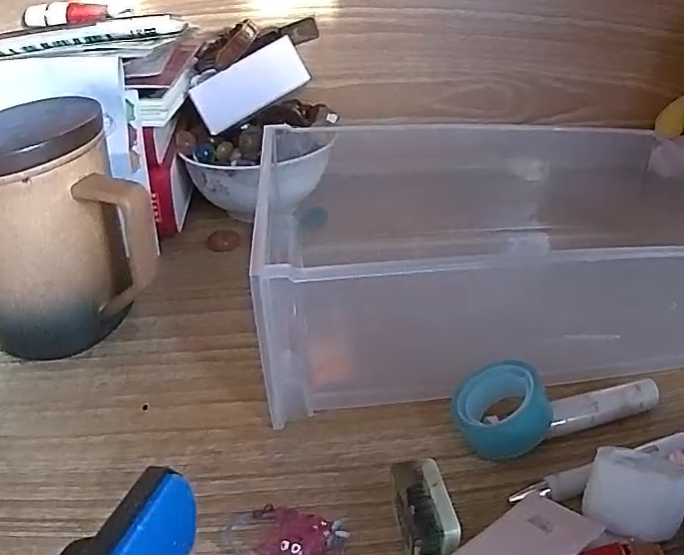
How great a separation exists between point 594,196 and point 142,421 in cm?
30.8

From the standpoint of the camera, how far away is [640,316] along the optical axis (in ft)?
0.816

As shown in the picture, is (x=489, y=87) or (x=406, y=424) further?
(x=489, y=87)

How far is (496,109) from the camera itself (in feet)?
1.533

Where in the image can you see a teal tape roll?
(499, 406)

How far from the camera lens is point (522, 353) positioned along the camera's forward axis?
254mm

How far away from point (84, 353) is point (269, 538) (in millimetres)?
153

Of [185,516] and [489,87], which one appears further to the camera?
[489,87]

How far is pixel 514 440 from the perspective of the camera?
0.223 m

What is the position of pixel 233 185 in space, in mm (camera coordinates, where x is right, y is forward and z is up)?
(-68, 375, 56)

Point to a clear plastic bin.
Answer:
[522, 260]

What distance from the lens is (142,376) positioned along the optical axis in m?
0.286

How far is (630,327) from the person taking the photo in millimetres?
252

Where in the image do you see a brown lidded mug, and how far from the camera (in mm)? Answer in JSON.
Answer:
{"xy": [40, 224], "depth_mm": 255}

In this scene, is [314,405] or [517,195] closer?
[314,405]

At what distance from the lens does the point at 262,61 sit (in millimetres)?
366

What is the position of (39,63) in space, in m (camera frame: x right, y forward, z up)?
(-0.164, 0.286, 0.112)

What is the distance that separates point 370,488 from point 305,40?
31.8cm

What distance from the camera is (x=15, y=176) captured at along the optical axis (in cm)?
23.9

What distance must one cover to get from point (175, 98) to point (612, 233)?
30.1 cm
